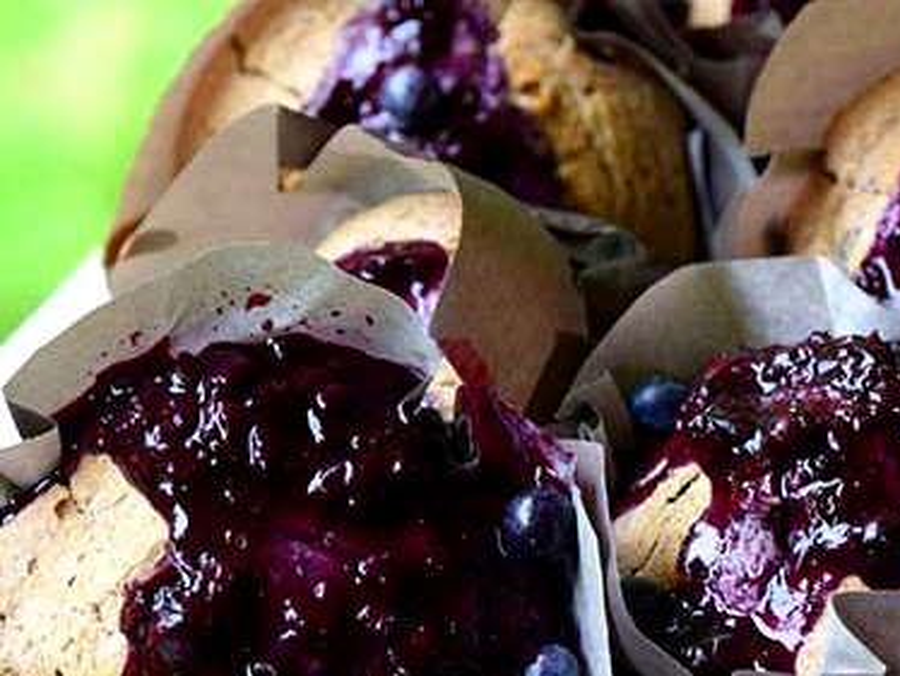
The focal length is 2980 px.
What's the camera depth reading for the blueberry jam topping at pixel x=802, y=491? Answer in m. Answer in a sentence. -> Seen from the camera, the blueberry jam topping at pixel x=802, y=491 lies at a depth of 0.400 meters.
What's the camera depth reading for the parchment paper liner at pixel x=347, y=184? Answer in m. Answer in a sentence. -> Seen from the camera, the parchment paper liner at pixel x=347, y=184 lies at a depth of 0.495 meters.
What's the camera depth reading for the blueberry at pixel x=540, y=525? Answer in m. Answer in a sentence. -> Seen from the camera, the blueberry at pixel x=540, y=525 lies at a depth of 0.401 meters.
What's the camera depth reading for the glossy purple sauce at pixel x=326, y=518? Answer in m. Answer in a sentence. -> Seen from the camera, the glossy purple sauce at pixel x=326, y=518 lies at a depth of 0.396 meters.
Width of the blueberry at pixel x=540, y=525 please. Answer in m. Answer in a sentence. -> The blueberry at pixel x=540, y=525 is approximately 0.010 meters in width.
